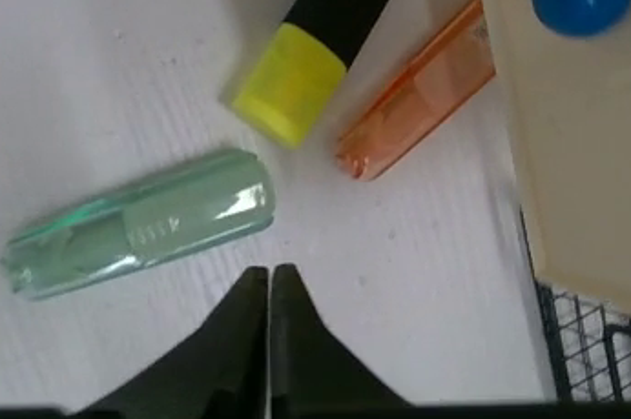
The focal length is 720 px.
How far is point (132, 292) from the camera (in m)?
0.231
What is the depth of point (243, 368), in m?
0.091
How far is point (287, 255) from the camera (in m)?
0.251
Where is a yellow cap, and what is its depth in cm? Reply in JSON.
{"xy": [296, 77], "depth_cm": 22.9}
